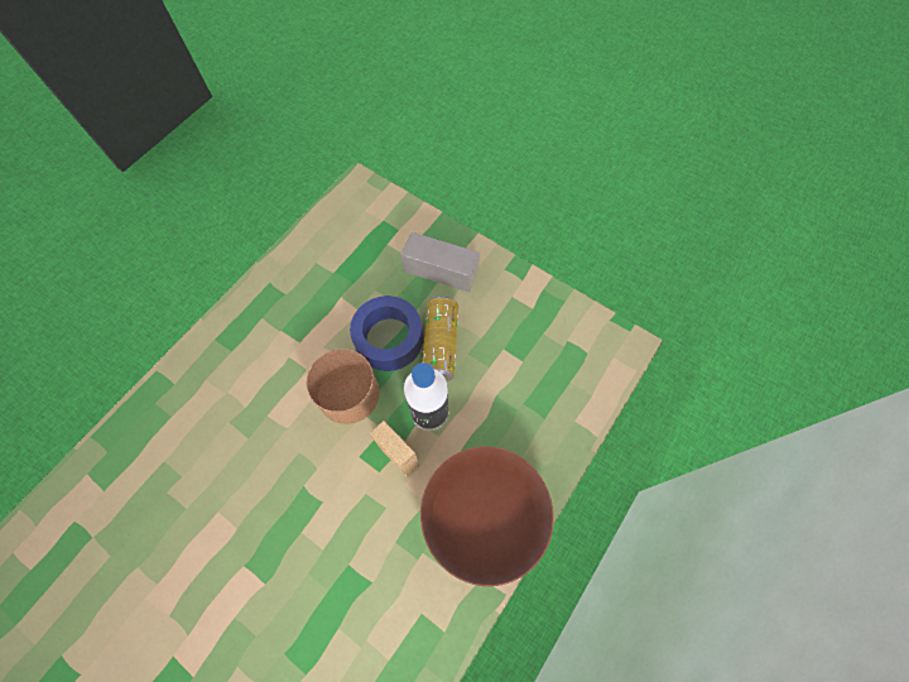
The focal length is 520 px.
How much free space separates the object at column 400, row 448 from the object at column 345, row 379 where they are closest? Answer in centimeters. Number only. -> 5
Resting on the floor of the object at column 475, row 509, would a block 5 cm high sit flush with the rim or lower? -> yes
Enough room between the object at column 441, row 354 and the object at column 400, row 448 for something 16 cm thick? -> no
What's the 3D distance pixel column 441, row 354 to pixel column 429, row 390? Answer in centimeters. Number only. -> 14
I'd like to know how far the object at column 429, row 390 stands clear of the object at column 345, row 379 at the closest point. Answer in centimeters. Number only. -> 6
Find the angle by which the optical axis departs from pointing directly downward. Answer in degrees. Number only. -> 23
